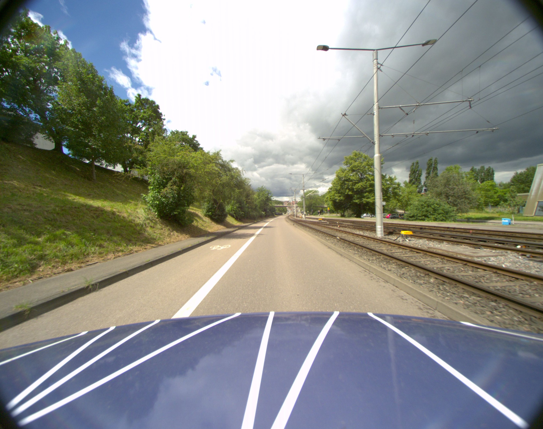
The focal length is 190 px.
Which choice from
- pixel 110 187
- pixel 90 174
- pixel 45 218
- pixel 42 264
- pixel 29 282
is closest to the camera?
pixel 29 282

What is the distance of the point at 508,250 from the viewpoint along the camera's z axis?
692 cm

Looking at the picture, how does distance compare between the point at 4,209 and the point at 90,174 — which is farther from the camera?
the point at 90,174

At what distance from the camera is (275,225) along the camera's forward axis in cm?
2751

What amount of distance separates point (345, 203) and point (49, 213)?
2141 inches

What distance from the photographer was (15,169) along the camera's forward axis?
10.9 metres

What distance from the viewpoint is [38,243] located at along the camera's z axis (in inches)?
220

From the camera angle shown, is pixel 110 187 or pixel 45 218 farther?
pixel 110 187

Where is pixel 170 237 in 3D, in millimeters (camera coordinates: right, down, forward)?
(-5920, 1209, 11081)

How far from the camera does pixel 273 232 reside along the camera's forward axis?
17201 millimetres

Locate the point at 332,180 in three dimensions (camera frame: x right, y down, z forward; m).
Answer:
(14.33, -8.66, 45.71)

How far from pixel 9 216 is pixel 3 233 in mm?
919

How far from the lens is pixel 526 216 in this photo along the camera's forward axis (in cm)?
3521

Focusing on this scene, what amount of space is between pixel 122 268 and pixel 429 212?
2796 centimetres

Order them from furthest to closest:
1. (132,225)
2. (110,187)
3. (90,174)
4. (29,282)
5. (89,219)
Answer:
1. (90,174)
2. (110,187)
3. (132,225)
4. (89,219)
5. (29,282)

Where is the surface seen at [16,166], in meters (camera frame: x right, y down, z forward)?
(-15.31, -3.00, 11.40)

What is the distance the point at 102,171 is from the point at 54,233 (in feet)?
63.6

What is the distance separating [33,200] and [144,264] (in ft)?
19.5

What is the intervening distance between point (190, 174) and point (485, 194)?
55.0m

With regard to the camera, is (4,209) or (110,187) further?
(110,187)

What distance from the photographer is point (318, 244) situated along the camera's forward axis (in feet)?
32.9

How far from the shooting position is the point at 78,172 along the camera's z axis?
16212 mm

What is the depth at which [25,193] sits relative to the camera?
8537mm
